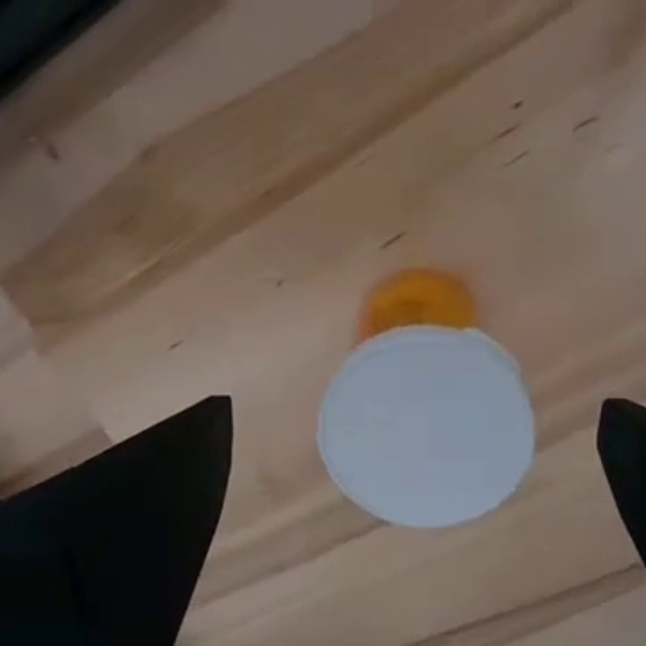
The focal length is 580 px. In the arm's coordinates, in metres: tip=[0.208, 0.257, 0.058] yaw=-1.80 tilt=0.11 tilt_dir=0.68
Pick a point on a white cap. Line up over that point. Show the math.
White cap: pixel (426, 413)
Spot straight below the gripper: (429, 420)
Offset right in the picture ≈ 0.000 m
Offset up in the picture ≈ 0.002 m
Picture right, in the arm's axes = (cos(yaw), sin(yaw)) = (cos(-1.80), sin(-1.80)) = (-0.227, -0.974)
Picture up, in the arm's axes = (-sin(yaw), cos(yaw)) = (0.974, -0.227)
Move = offset right × picture right + offset up × picture up = 0.000 × (-0.227, -0.974) + 0.002 × (0.974, -0.227) = (0.002, 0.000) m
Goal = tip + move = (0.208, 0.257) + (0.002, 0.000) = (0.210, 0.257) m
Distance to move = √(0.002² + 0.000²) = 0.002 m
Lined up to begin with (within 0.02 m)? 0.002 < 0.02, so yes
